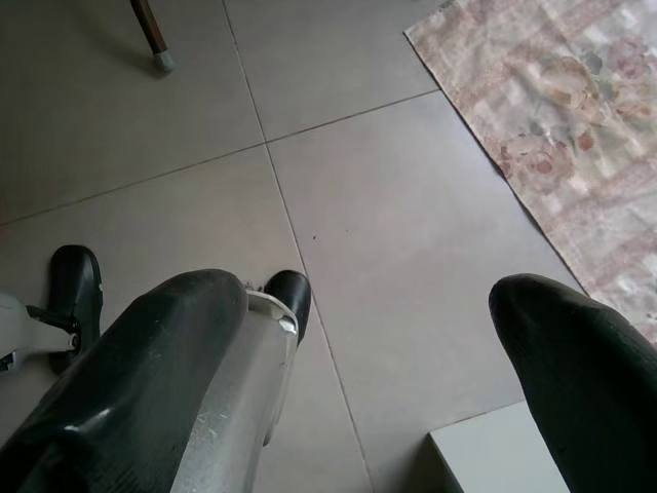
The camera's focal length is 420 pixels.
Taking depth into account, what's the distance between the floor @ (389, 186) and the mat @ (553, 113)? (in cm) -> 29.1 centimetres.
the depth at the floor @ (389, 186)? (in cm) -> 65.6 centimetres.
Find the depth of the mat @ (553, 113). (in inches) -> 26.1 inches.
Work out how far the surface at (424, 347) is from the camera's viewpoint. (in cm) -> 64.3 centimetres.
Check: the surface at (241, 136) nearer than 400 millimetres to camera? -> No.
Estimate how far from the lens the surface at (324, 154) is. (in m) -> 0.658 metres.
